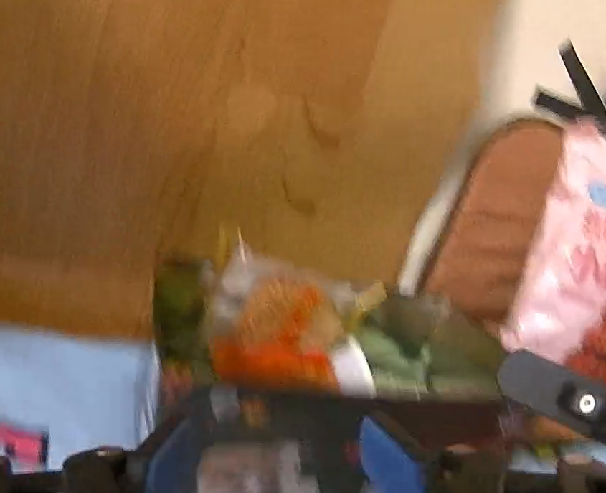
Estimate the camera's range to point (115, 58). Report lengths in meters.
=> 0.311 meters
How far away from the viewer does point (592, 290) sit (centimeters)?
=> 36.6 centimeters
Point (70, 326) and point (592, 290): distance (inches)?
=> 15.3 inches
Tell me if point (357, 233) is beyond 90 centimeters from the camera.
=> no
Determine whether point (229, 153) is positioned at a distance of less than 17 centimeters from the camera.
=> no
